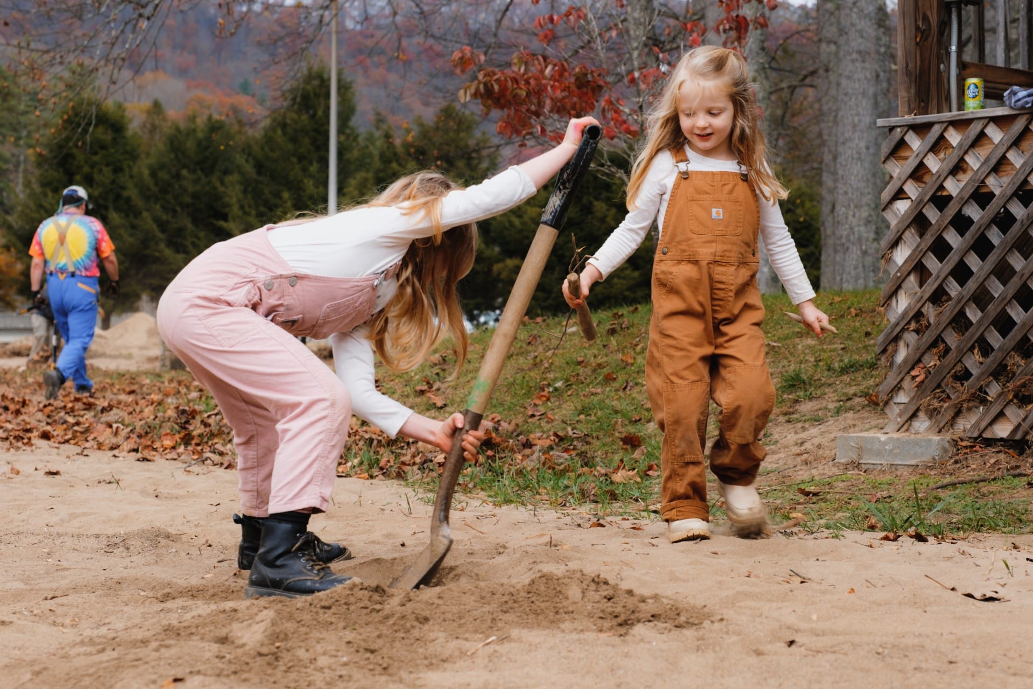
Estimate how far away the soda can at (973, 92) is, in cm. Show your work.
Endpoints: (974, 77), (973, 110)
True size ≈ 19.5 cm
Apparent size = √((974 - 973)² + (110 - 77)²) = 33 px
Focal length ≈ 970 px
Distance from the camera = focal length × true size / apparent size = 970 × 19.5 / 33 = 573.2 cm
